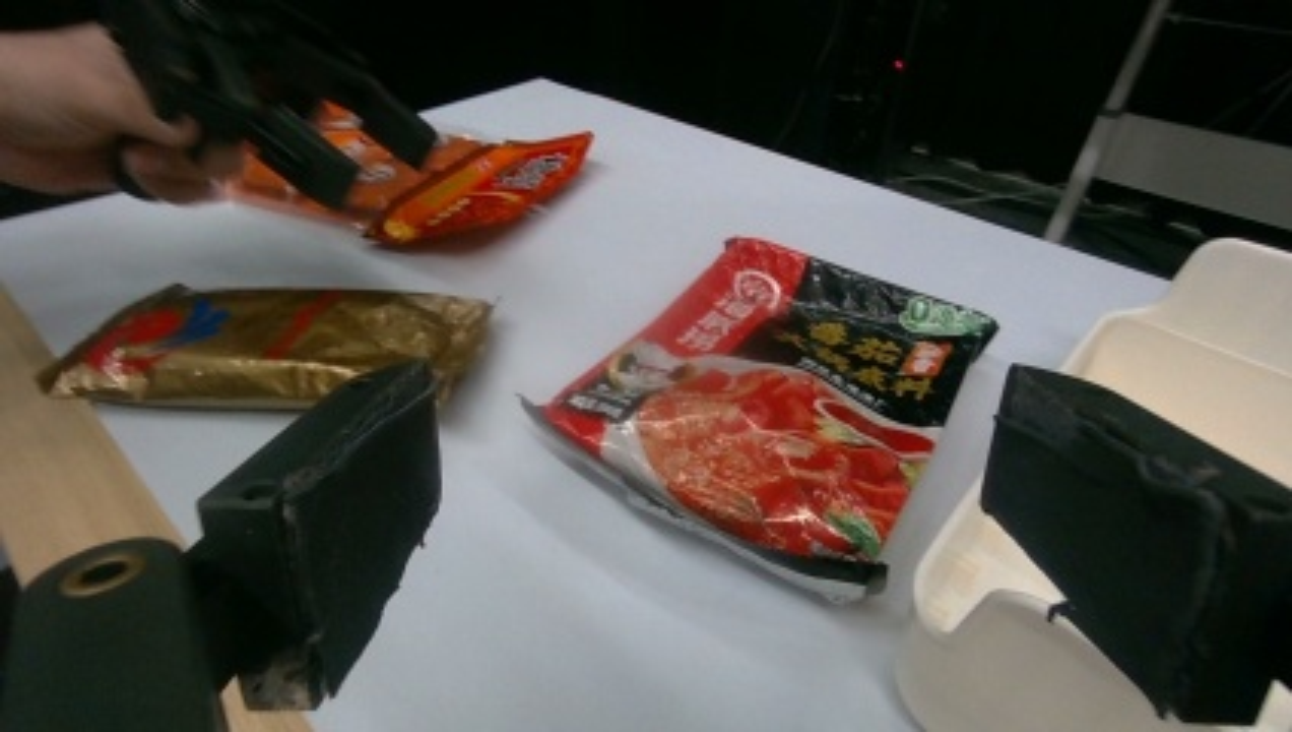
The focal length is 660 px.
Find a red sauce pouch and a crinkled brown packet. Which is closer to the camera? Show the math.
Red sauce pouch: at (760, 413), depth ≈ 26.2 cm
Crinkled brown packet: at (239, 349), depth ≈ 30.3 cm
Comparison: 26.2 < 30.3
Answer: red sauce pouch
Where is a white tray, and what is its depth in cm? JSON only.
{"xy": [1004, 672], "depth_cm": 15.9}
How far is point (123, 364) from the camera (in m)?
0.300
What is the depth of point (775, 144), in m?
1.645
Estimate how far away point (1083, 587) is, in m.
0.076
